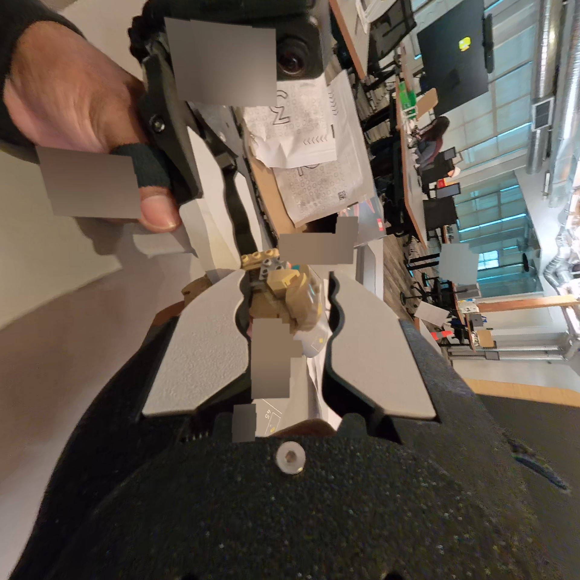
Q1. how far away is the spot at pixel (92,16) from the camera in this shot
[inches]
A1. Approx. 8.7 inches

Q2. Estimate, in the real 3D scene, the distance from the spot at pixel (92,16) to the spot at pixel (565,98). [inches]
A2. Approx. 257.7 inches

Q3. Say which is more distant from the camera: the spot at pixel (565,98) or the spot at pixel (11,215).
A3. The spot at pixel (565,98)

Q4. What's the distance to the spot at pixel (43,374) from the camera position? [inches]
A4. Approx. 6.3 inches

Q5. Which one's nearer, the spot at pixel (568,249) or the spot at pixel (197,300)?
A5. The spot at pixel (197,300)

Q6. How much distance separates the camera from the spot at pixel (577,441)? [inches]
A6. Approx. 15.7 inches

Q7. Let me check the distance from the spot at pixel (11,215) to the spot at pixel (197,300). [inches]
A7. Approx. 6.6 inches

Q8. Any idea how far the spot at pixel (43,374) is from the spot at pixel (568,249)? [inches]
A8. Approx. 300.9 inches

